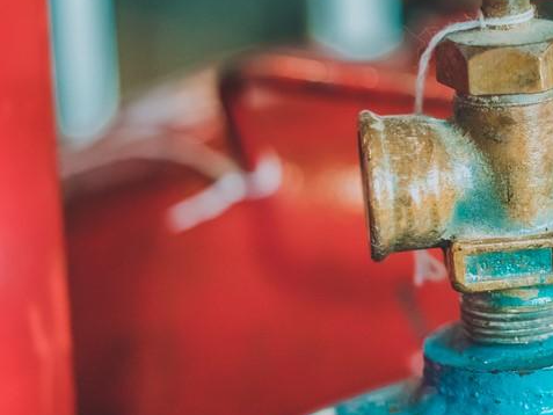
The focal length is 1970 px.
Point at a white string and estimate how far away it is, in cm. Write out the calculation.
Location: (479, 22)
Edge pixels: (416, 284), (479, 11)
Span in the image = √((479 - 416)² + (284 - 11)²) = 280 px
Actual span ≈ 7.5 cm
Depth = focal length · actual span / span in the image = 1970 · 7.5 / 280 = 52.8 cm
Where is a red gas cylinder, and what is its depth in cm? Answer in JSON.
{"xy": [336, 325], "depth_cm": 63.2}
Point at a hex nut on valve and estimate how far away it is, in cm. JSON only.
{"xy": [510, 62], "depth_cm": 47.1}
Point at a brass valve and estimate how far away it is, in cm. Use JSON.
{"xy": [504, 126], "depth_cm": 48.0}
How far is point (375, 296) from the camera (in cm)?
63.9
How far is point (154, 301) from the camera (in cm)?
64.7
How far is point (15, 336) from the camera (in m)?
0.526
